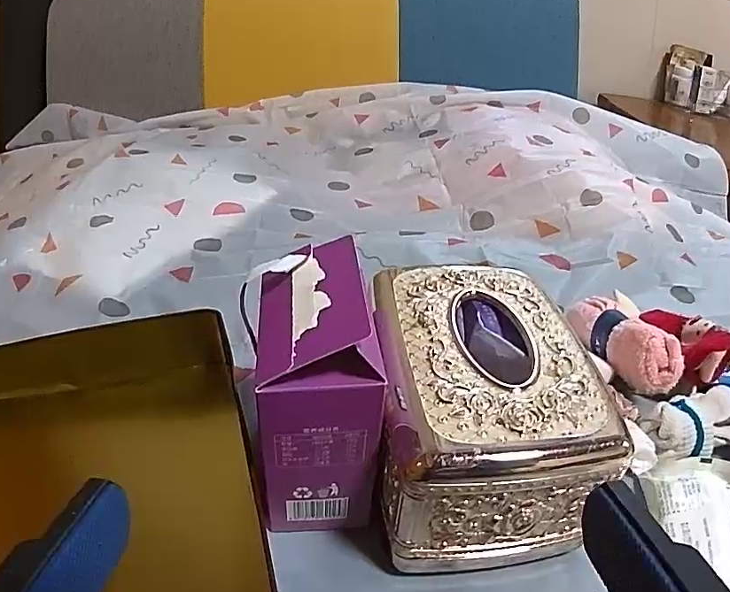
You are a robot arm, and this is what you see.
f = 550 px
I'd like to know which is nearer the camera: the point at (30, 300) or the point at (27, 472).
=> the point at (27, 472)
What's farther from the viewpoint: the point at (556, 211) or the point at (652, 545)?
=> the point at (556, 211)
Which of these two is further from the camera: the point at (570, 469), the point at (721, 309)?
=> the point at (721, 309)
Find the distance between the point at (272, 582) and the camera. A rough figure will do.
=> 22 cm
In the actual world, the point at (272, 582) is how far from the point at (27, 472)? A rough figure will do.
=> 21 cm
